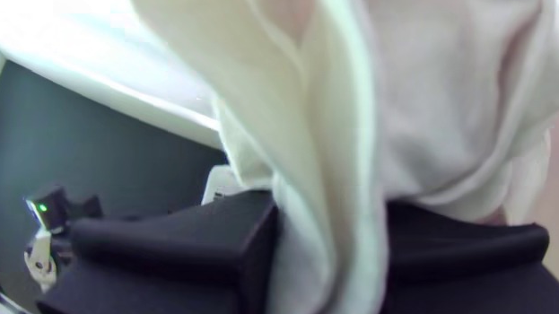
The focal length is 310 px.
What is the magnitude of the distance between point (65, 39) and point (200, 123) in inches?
26.33

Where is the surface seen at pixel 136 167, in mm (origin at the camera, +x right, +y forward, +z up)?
(-811, 1627, -84)

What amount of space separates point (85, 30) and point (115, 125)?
1001 millimetres

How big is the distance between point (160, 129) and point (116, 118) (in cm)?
26.8

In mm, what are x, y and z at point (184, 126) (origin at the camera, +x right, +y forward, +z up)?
(-464, 1448, 134)

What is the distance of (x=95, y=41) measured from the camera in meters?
0.702

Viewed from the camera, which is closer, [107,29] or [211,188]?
[107,29]

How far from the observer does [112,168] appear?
5.127ft

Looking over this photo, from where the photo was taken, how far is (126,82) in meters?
1.030

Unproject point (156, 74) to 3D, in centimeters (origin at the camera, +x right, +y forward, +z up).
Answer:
(-37.1, 84.5, 23.0)

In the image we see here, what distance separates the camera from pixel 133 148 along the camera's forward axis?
160.8 centimetres

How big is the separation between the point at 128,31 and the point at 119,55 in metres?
0.190

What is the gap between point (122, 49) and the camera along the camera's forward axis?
0.718 meters

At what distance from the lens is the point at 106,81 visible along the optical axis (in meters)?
1.059

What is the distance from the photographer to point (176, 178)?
1734 millimetres

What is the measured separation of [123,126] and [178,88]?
2.845 ft

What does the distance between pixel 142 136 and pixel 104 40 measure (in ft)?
3.323

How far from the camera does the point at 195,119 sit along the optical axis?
1.252 meters

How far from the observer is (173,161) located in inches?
67.81
